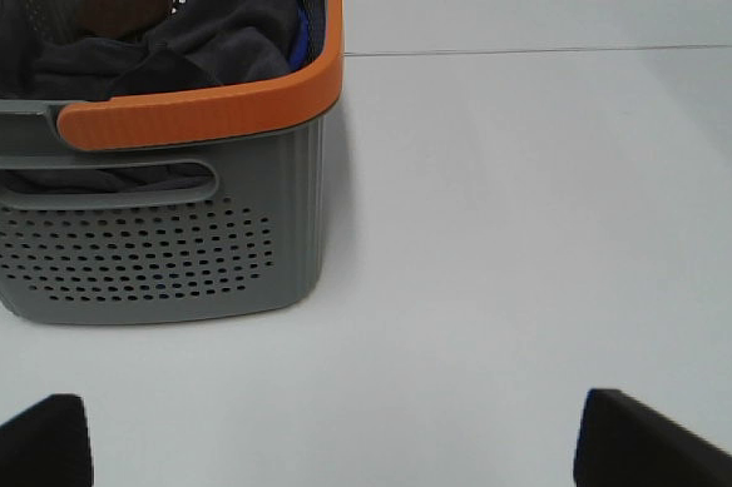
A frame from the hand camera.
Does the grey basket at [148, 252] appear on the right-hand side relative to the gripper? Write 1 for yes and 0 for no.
0
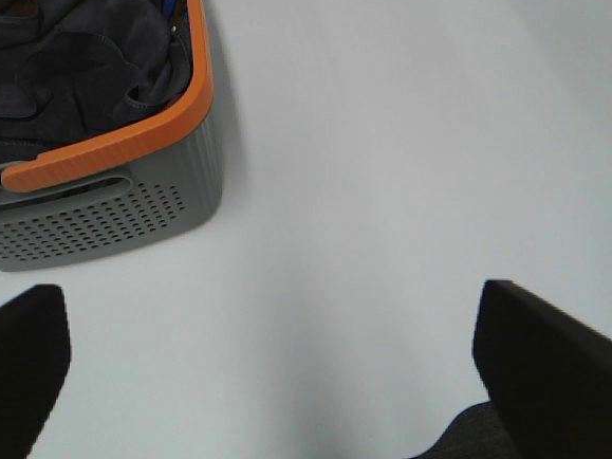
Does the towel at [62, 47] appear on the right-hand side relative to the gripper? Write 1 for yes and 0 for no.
0
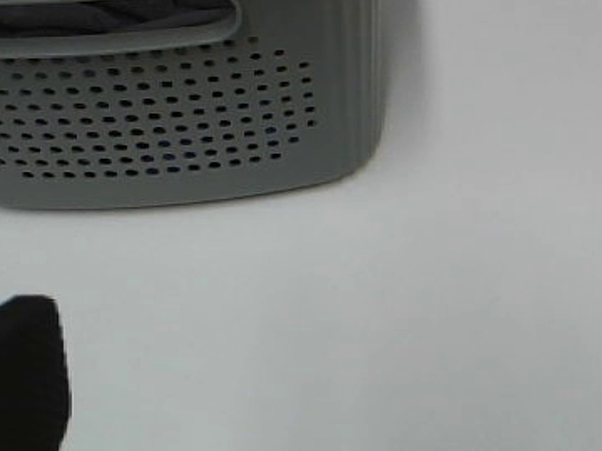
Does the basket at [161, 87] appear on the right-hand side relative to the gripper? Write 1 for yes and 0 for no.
0
